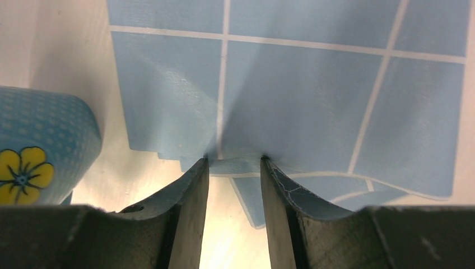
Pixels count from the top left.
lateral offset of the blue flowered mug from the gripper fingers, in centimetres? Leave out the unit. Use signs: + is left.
+8.4
